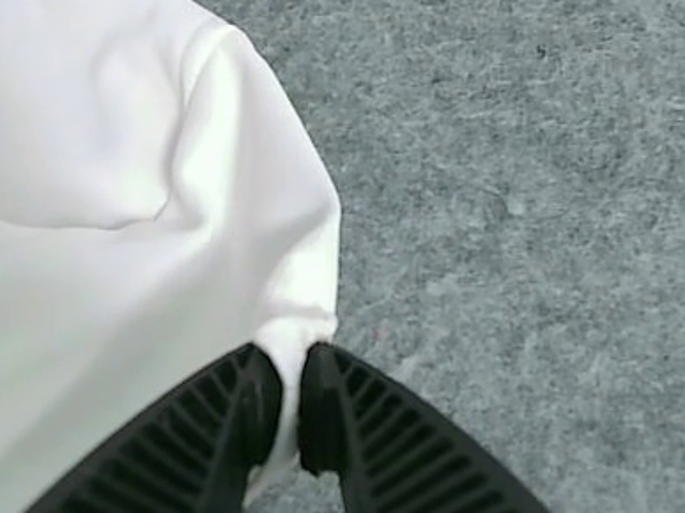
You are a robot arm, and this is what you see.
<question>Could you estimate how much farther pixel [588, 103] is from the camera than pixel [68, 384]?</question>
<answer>About 37mm.</answer>
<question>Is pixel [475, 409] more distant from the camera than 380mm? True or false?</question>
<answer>False.</answer>
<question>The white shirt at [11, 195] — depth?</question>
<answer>About 169mm.</answer>
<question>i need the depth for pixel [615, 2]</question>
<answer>About 198mm.</answer>
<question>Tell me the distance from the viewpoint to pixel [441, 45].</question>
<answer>About 197mm.</answer>
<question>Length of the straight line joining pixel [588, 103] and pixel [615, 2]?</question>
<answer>About 30mm.</answer>
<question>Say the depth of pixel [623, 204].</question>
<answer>About 183mm.</answer>
